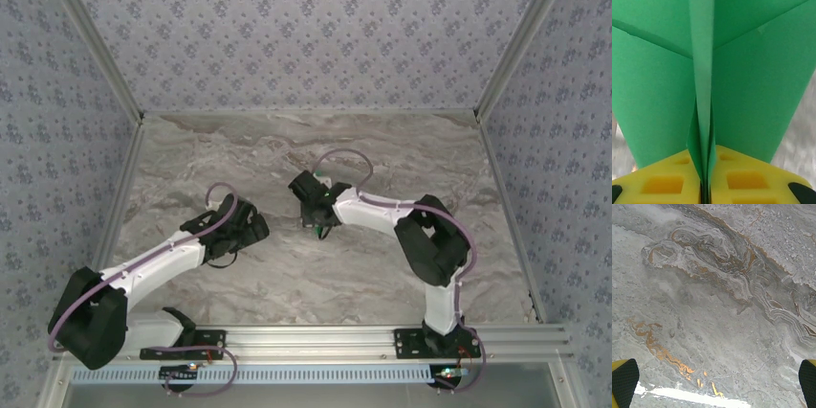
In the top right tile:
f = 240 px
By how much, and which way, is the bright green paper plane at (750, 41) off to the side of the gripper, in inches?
0.8 in right.
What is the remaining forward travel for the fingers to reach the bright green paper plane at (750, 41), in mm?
Roughly 27 mm.
